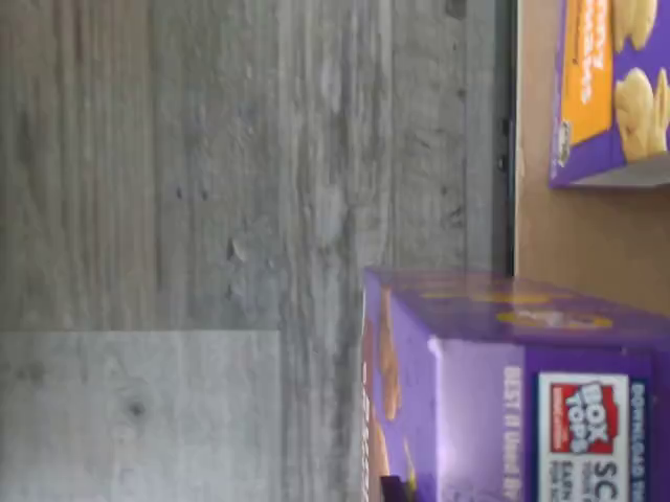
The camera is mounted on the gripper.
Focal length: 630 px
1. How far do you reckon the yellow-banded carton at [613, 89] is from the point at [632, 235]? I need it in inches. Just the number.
4.4
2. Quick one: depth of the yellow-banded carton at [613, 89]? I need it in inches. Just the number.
10.0
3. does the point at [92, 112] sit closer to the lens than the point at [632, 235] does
No.
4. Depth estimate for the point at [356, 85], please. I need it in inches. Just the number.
16.2
